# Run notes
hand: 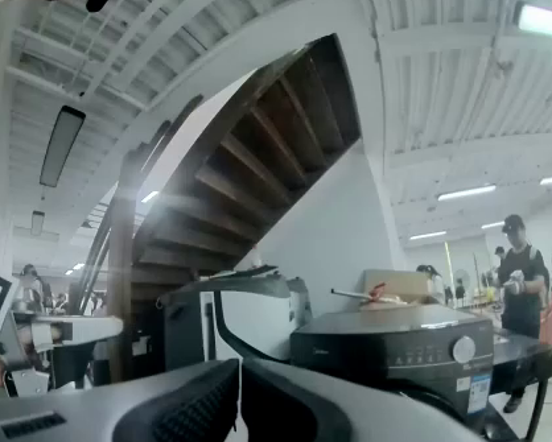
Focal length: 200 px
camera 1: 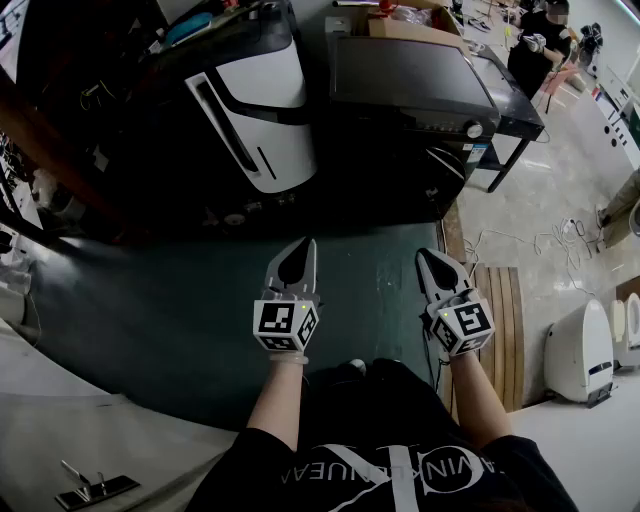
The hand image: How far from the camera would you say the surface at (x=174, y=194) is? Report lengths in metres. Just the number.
1.30

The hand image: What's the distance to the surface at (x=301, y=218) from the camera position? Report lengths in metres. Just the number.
2.25

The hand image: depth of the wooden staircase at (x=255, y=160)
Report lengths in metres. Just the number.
1.64

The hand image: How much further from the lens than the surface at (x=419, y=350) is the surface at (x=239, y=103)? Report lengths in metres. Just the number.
0.81

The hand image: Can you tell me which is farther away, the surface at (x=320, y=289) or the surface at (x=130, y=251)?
surface at (x=320, y=289)

